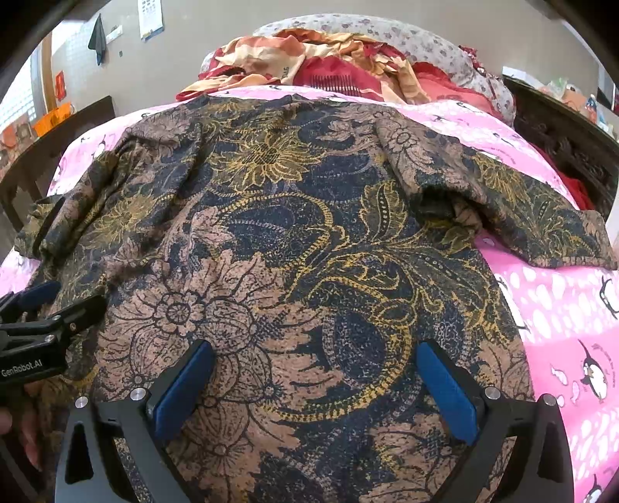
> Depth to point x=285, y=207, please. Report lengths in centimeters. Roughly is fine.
approximately 15 centimeters
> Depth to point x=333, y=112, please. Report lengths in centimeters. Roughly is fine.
approximately 22 centimeters
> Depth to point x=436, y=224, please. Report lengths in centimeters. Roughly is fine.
approximately 15 centimeters
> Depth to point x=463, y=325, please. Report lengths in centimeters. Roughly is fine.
approximately 10 centimeters
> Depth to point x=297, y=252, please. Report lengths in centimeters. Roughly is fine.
approximately 13 centimeters
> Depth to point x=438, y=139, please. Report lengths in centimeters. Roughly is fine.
approximately 18 centimeters
